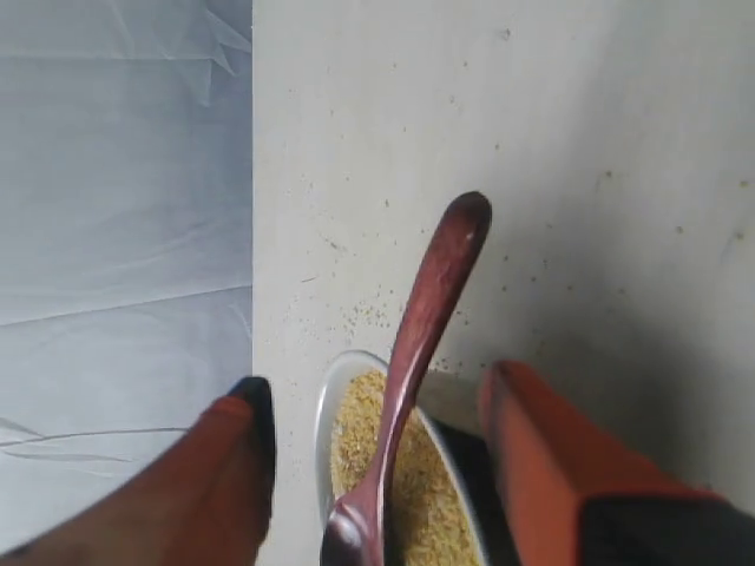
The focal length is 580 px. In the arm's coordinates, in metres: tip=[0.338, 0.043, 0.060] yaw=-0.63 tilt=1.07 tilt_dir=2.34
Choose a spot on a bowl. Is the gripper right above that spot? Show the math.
Bowl: at (352, 364)
Where the gripper would land: (650, 355)
Offset right in the image ≈ -0.086 m
Offset up in the image ≈ -0.025 m
Image right, in the arm's axes = (cos(yaw), sin(yaw)) = (cos(-0.63), sin(-0.63)) = (0.808, -0.589)
Image up, in the arm's axes = (-sin(yaw), cos(yaw)) = (0.589, 0.808)
Move = offset right · image right + offset up · image up = -0.086 · (0.808, -0.589) + (-0.025) · (0.589, 0.808) = (-0.084, 0.030) m
Target = tip + move = (0.338, 0.043) + (-0.084, 0.030) = (0.254, 0.073) m
Length of the move = √((-0.084)² + 0.030²) = 0.089 m
Lined up (within 0.02 m)? 0.089 ≥ 0.02, so no
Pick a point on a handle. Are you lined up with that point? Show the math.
Handle: at (463, 229)
Where the gripper would land: (650, 355)
Offset right in the image ≈ -0.011 m
Offset up in the image ≈ 0.037 m
Image right, in the arm's axes = (cos(yaw), sin(yaw)) = (cos(-0.63), sin(-0.63)) = (0.808, -0.589)
Image up, in the arm's axes = (-sin(yaw), cos(yaw)) = (0.589, 0.808)
Move = offset right · image right + offset up · image up = -0.011 · (0.808, -0.589) + 0.037 · (0.589, 0.808) = (0.013, 0.036) m
Target = tip + move = (0.338, 0.043) + (0.013, 0.036) = (0.351, 0.079) m
Length of the move = √(0.013² + 0.036²) = 0.038 m
Lined up (within 0.02 m)? 0.038 ≥ 0.02, so no
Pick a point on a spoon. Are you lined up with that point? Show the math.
Spoon: at (358, 535)
Where the gripper would land: (650, 355)
Offset right in the image ≈ -0.068 m
Offset up in the image ≈ -0.083 m
Image right, in the arm's axes = (cos(yaw), sin(yaw)) = (cos(-0.63), sin(-0.63)) = (0.808, -0.589)
Image up, in the arm's axes = (-sin(yaw), cos(yaw)) = (0.589, 0.808)
Move = offset right · image right + offset up · image up = -0.068 · (0.808, -0.589) + (-0.083) · (0.589, 0.808) = (-0.104, -0.027) m
Target = tip + move = (0.338, 0.043) + (-0.104, -0.027) = (0.234, 0.016) m
Length of the move = √((-0.104)² + (-0.027)²) = 0.107 m
Lined up (within 0.02 m)? 0.107 ≥ 0.02, so no
